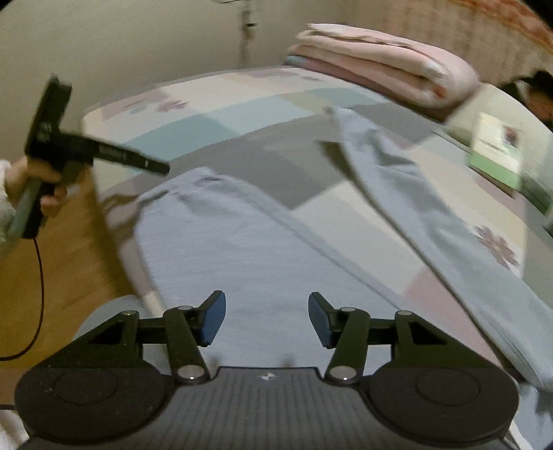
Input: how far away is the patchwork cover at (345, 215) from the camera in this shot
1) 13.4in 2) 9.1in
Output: 1
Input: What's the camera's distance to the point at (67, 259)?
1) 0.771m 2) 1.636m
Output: 1
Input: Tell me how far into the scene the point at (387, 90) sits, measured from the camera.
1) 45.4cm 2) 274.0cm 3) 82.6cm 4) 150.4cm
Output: 3
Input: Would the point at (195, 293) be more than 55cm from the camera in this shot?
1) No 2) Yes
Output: 1
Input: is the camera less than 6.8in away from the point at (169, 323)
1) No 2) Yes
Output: 2
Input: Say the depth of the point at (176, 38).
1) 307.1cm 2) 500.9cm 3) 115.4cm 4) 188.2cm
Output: 3
